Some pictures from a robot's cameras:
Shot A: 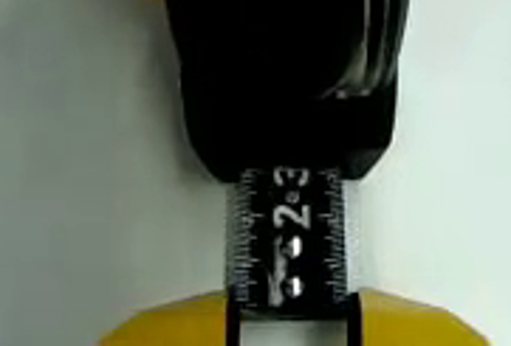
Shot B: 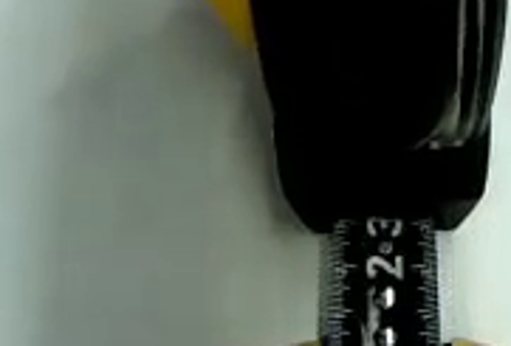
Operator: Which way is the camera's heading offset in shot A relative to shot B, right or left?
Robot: right
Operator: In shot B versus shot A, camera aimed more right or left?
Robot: left
